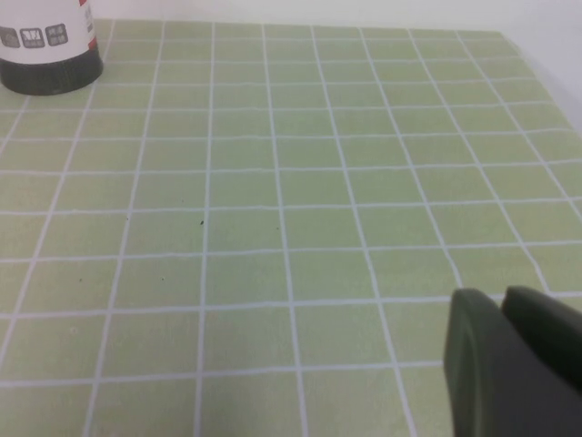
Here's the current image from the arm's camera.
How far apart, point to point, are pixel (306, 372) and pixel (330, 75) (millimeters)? Around 314 mm.
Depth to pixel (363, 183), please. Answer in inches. I'd say 15.5 in.
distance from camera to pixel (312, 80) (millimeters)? The camera is 498 mm from pixel (312, 80).
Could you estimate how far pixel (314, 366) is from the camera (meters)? It's roughly 0.281 m from the lens.
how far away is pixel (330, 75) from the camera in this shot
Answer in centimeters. I'd say 50.6 cm.
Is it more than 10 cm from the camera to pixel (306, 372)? yes
